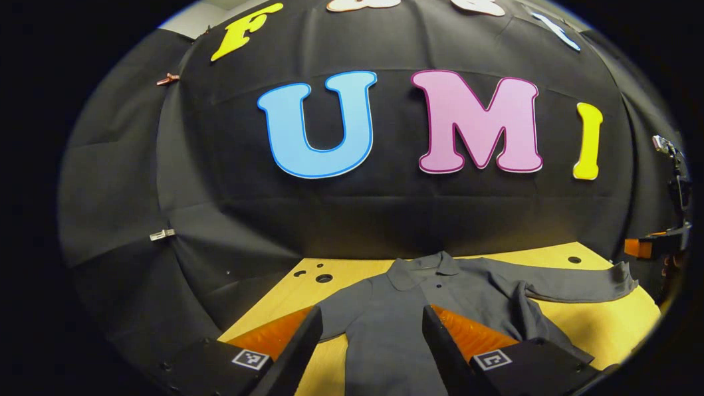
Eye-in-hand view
(1) Could you estimate how far the grey garment at (400, 343) is from the camera? Give it in centimetres.
Solution: 28.5 cm
(2) What's the as-the-crow-flies distance from the grey garment at (400, 343) to the spot at (234, 309)? Give it in centimetres.
Solution: 70.1 cm
(3) What depth would a depth sensor at the camera report for the spot at (459, 343)? Give it in centimetres.
Solution: 7.7 cm
(4) Would you say the spot at (411, 120) sits under 20 cm away from the camera?
Solution: No
